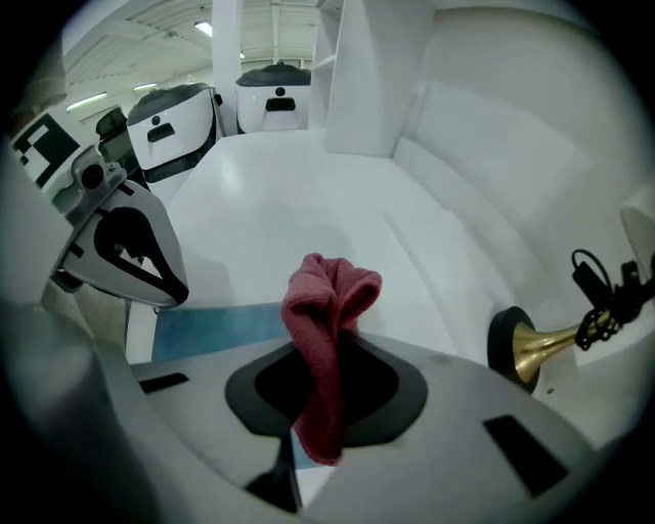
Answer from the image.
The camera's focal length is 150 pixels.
* **distance camera to pixel 309,318 (millimetres):** 86
* **the cloth near 325,339 distance from viewpoint (millimetres):** 85
* **nearest pick (pixel 376,324, pixel 368,343):** pixel 368,343
* **camera-to-notebook near 220,331 distance (millimetres):** 118
